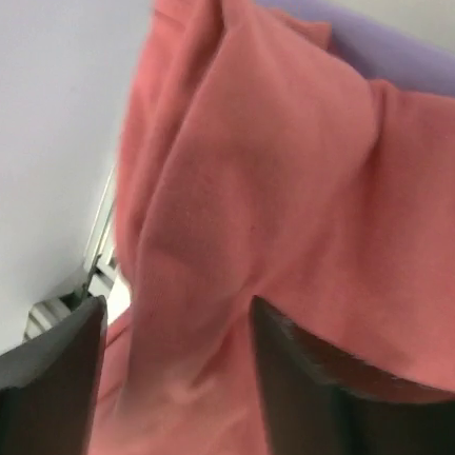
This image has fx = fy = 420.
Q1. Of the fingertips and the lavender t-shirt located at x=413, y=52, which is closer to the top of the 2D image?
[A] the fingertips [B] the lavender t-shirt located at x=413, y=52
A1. [B] the lavender t-shirt located at x=413, y=52

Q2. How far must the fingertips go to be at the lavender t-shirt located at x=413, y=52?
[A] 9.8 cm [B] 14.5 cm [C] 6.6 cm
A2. [B] 14.5 cm

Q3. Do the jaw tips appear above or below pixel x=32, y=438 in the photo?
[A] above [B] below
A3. [A] above

